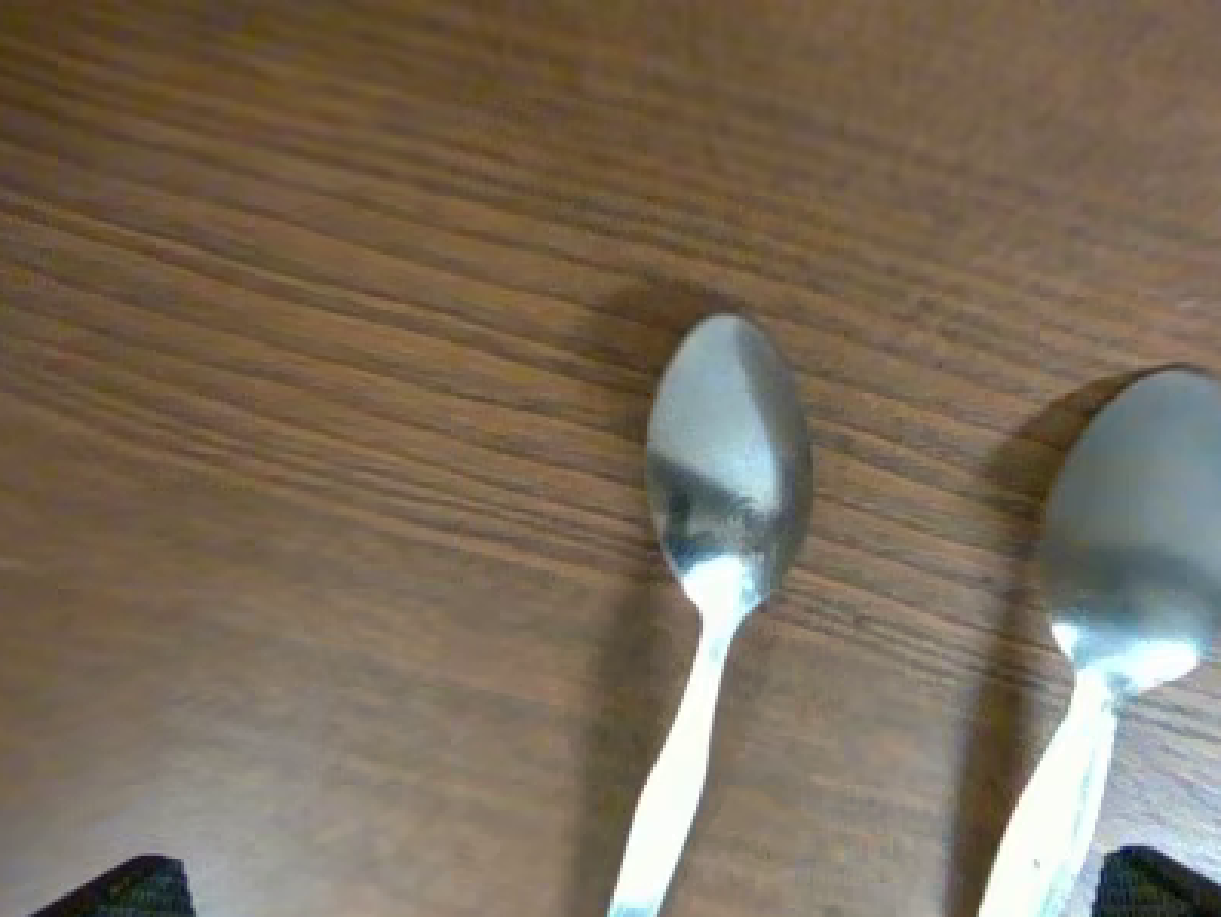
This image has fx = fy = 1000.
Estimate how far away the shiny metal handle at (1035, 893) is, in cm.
15.8
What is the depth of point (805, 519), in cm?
15.1
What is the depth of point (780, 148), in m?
0.141
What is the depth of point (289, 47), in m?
0.144
